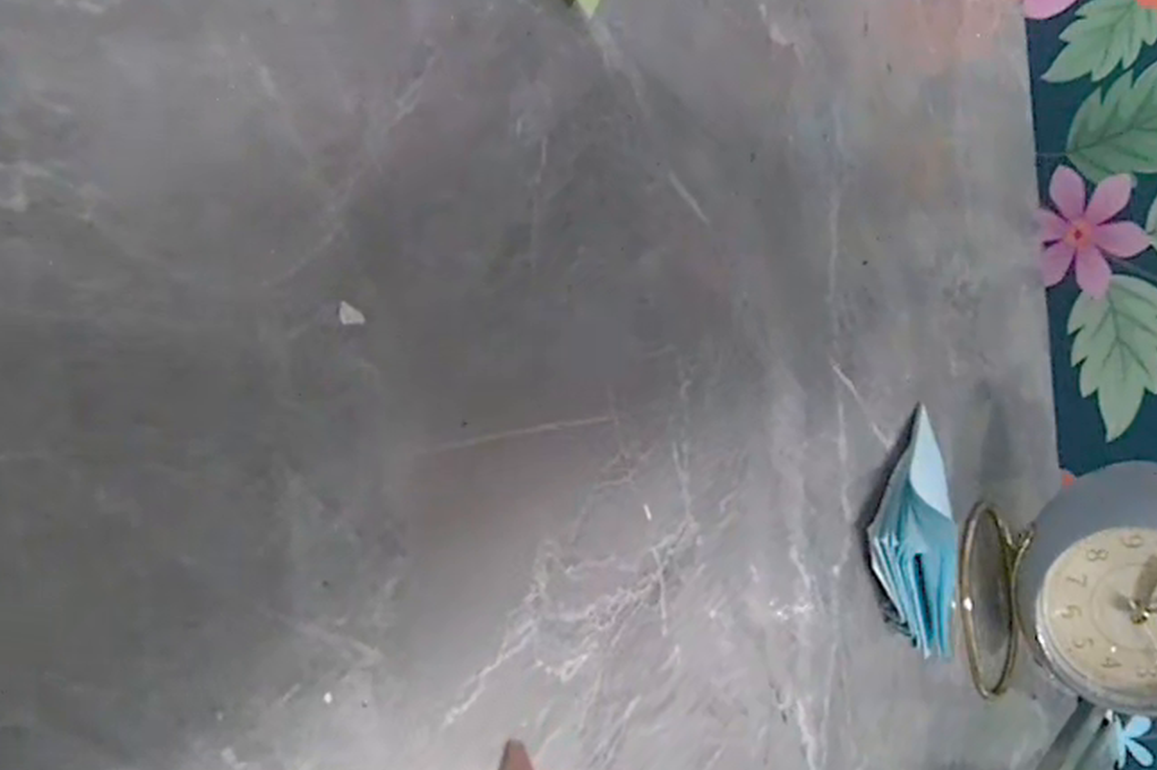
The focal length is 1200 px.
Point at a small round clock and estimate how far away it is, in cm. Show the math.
Pixel: (1132, 586)
Endpoints: (1119, 464), (1119, 711)
Apparent size = 711 − 464 = 247 px
Real size ≈ 8.9 cm
Distance from the camera = focal length × real size ÷ apparent size = 1200 × 8.9 ÷ 247 = 43.2 cm
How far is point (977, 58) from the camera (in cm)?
48.4
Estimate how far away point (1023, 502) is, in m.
0.526
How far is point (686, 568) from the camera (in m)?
0.292
